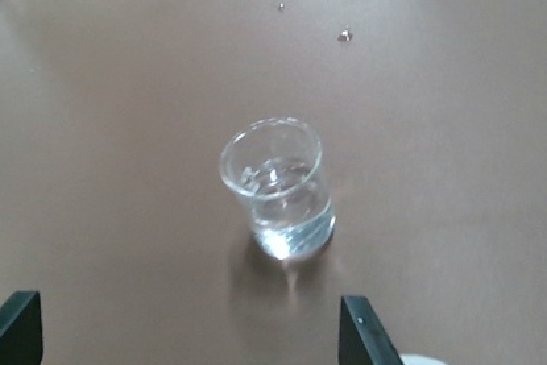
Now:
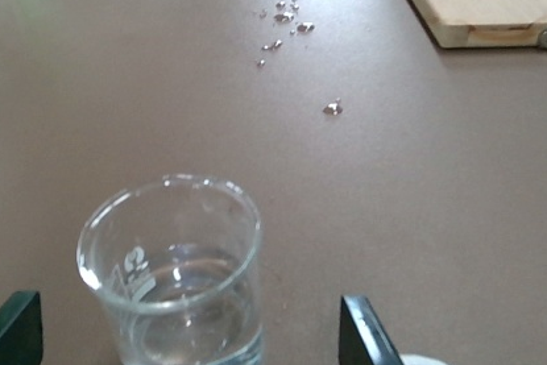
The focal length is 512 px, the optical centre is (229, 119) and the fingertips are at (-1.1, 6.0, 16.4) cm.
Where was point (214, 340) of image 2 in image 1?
[301, 211]
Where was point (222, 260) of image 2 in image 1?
[296, 164]
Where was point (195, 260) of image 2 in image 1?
[280, 167]
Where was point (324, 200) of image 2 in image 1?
[352, 109]
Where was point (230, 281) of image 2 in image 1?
[308, 178]
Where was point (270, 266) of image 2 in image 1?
[326, 160]
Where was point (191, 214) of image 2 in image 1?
[274, 141]
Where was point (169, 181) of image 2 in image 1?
[255, 126]
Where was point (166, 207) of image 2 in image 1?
[259, 140]
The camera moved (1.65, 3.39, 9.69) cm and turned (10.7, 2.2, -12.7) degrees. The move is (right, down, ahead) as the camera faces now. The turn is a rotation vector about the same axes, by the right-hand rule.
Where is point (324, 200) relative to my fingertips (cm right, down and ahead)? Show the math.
Match in image 1: (352, 109)
Lens distortion: small
Corrected for the turn = (352, 109) rotated by (-10.7, -2.2, 12.7) degrees = (322, 230)
Disparity in y = 230 - 200 = 30 px
Pixels from centre = 230 - 119 = 111 px
Depth = (focal length * move down - pixels from centre * move ahead) / disparity = (512 * 3.39 - 111 * 9.69) / 30 = (1735.68 - 1075.59) / 30 = 660.09 / 30 = 22.0 cm
Right of the camera = (x - centre x) * depth / focal length = (324 - 229) * 22.0 / 512 = 4.1 cm
Down from the camera = (y - centre y) * depth / focal length = (200 - 119) * 22.0 / 512 = 3.5 cm
Offset = (right, down, depth) - fingertips = (4.1, 3.5, 22.0) - (-1.1, 6.0, 16.4) = (5.2, -2.5, 5.6) cm
Would the fingertips close on that exact spot? no
